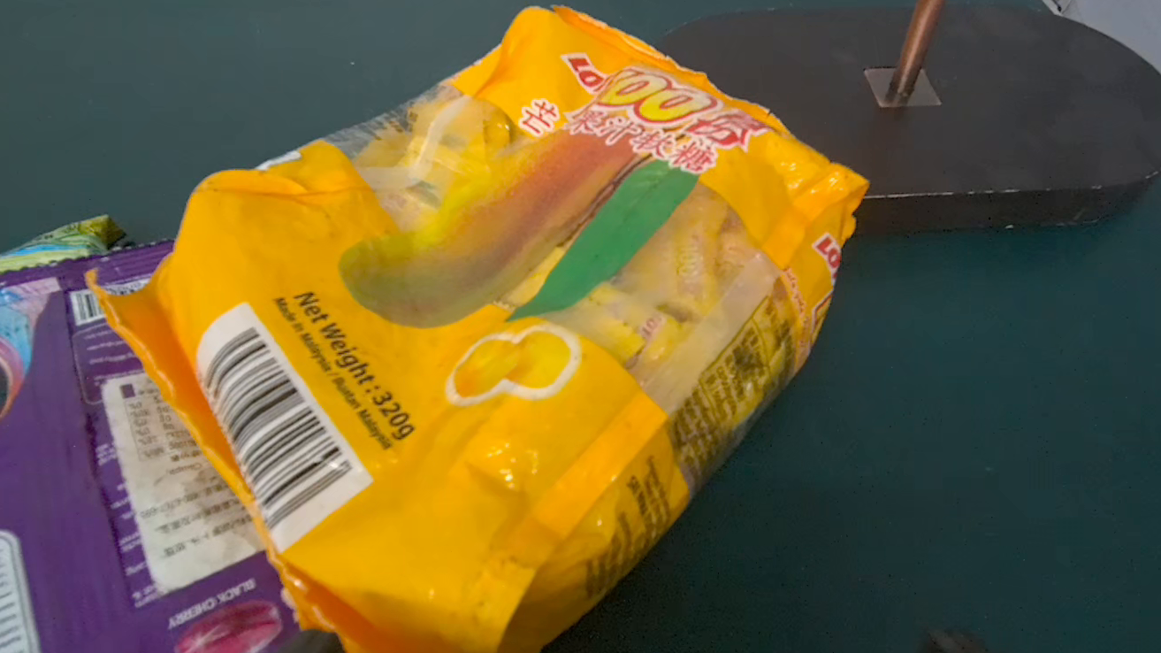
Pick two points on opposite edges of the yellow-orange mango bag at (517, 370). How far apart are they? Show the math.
True size ≈ 13.9 cm
Endpoints: (288, 154), (674, 518)
Size in the image = √((674 - 288)² + (518 - 154)²) = 531 px
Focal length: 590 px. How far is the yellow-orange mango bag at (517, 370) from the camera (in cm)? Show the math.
Depth = focal length · true size / size in the image = 590 · 13.9 / 531 = 15.4 cm
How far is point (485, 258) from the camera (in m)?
0.158
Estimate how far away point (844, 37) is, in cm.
28.8
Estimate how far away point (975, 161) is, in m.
0.237
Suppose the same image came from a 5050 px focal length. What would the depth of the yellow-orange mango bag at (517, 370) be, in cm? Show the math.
Depth = focal length · true size / size in the image = 5050 · 13.9 / 531 = 132.2 cm
